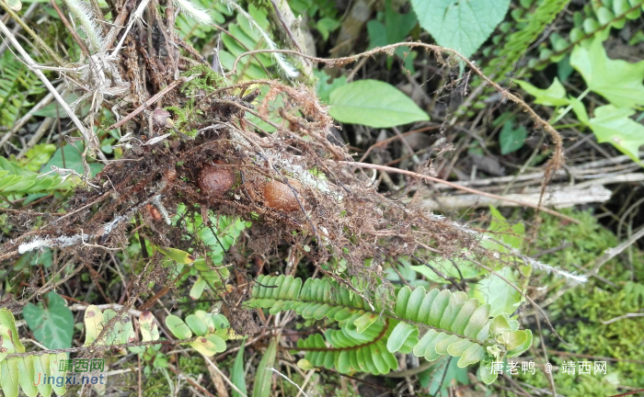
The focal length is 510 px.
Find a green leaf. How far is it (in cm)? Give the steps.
Pixel: (373, 105)
Endpoints: (329, 99), (426, 113)
Size in pixels = sqrt((426 - 329)**2 + (113 - 99)**2) = 98 px
Physical size ~ 7.3 cm
Distance = focal length * physical size / size in pixels = 510 * 7.3 / 98 = 38.0 cm
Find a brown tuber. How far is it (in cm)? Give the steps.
Pixel: (281, 196)
Endpoints: (264, 187), (299, 206)
Size in pixels = sqrt((299 - 264)**2 + (206 - 187)**2) = 40 px
Physical size ~ 2.0 cm
Distance = focal length * physical size / size in pixels = 510 * 2.0 / 40 = 25.5 cm
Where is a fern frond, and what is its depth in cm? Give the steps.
Pixel: (407, 319)
Endpoints: (247, 302), (531, 344)
Size in pixels = sqrt((531 - 247)**2 + (344 - 302)**2) = 287 px
Physical size ~ 15.1 cm
Distance = focal length * physical size / size in pixels = 510 * 15.1 / 287 = 26.8 cm
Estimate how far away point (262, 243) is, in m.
0.27
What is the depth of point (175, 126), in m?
0.24
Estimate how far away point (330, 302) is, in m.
0.29
